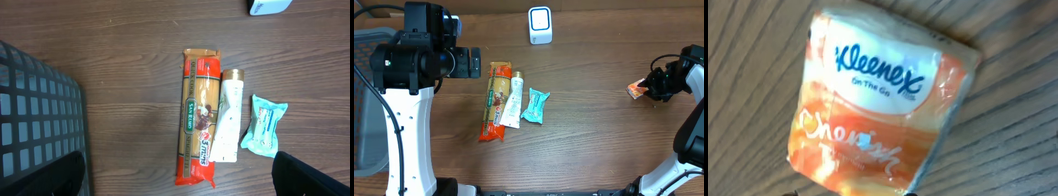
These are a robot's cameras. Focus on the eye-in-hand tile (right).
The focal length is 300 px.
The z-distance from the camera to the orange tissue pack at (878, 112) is 9.8cm.
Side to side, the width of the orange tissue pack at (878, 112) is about 5.2cm.
